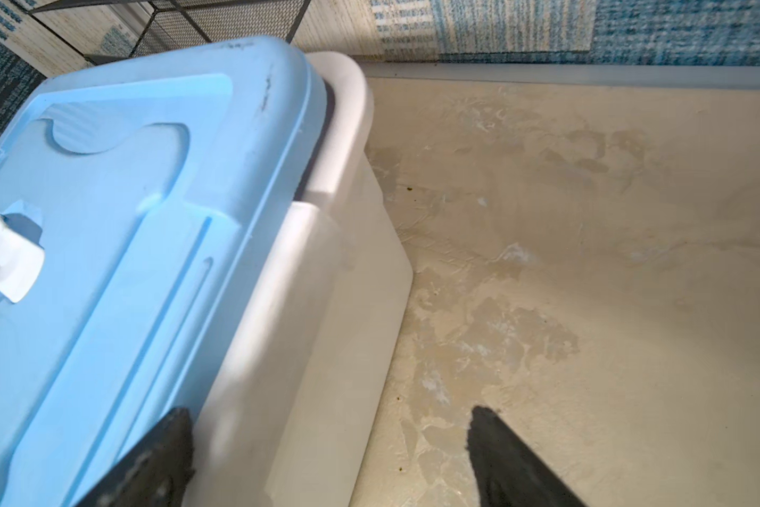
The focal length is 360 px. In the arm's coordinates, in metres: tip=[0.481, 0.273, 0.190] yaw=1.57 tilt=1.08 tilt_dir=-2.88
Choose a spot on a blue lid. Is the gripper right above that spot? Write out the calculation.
Blue lid: pixel (146, 171)
Spot straight below the gripper: (447, 451)
Offset right in the image ≈ -0.076 m
Offset up in the image ≈ 0.096 m
Image right, in the arm's axes = (cos(yaw), sin(yaw)) = (cos(1.57), sin(1.57)) = (0.001, 1.000)
Image up, in the arm's axes = (-sin(yaw), cos(yaw)) = (-1.000, 0.001)
Move = offset right · image right + offset up · image up = -0.076 · (0.001, 1.000) + 0.096 · (-1.000, 0.001) = (-0.096, -0.076) m
New position = tip + move = (0.481, 0.273) + (-0.096, -0.076) = (0.385, 0.197) m
Distance to move = √((-0.096)² + (-0.076)²) = 0.122 m
Lined up (within 0.02 m)? 0.122 ≥ 0.02, so no
